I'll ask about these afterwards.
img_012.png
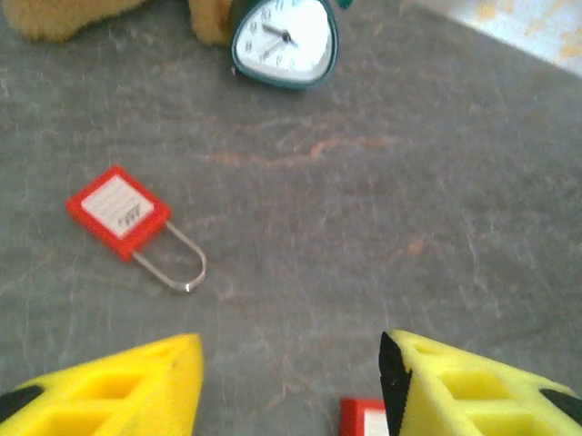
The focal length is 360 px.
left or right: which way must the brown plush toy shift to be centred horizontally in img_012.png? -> right
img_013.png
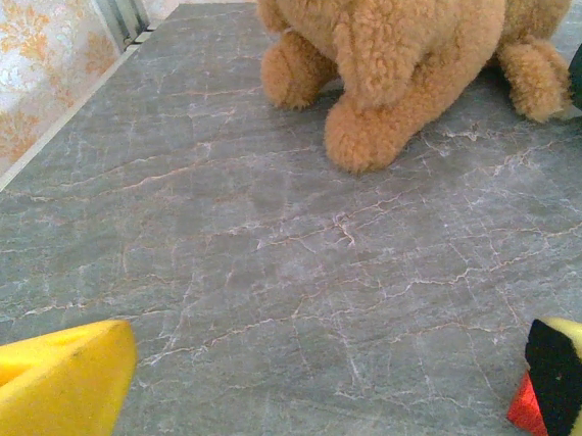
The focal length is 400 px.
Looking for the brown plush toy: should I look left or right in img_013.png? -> right
